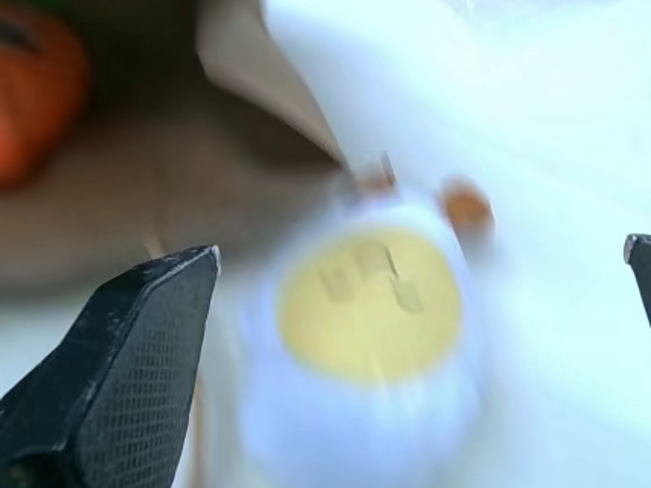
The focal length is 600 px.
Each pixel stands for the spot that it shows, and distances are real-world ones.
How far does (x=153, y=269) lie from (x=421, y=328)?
0.08m

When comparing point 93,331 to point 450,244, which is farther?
point 450,244

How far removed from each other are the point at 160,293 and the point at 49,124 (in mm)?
151

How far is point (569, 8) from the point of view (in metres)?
0.34

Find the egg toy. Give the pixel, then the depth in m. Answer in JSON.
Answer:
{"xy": [362, 342], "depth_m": 0.148}

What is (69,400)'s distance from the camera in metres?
0.06

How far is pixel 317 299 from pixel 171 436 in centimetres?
7.7

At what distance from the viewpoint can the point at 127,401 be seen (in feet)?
0.23

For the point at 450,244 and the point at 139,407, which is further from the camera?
the point at 450,244

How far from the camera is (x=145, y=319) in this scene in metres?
0.08

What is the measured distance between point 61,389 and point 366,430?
89 mm

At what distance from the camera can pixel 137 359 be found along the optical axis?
0.07m

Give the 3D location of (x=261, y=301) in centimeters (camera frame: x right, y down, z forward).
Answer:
(-1.7, 1.5, 16.8)

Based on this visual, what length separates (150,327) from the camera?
77 mm

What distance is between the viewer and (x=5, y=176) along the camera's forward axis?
20.1 cm

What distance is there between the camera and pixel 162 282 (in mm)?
82

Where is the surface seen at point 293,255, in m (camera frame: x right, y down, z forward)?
(-0.009, 0.003, 0.174)
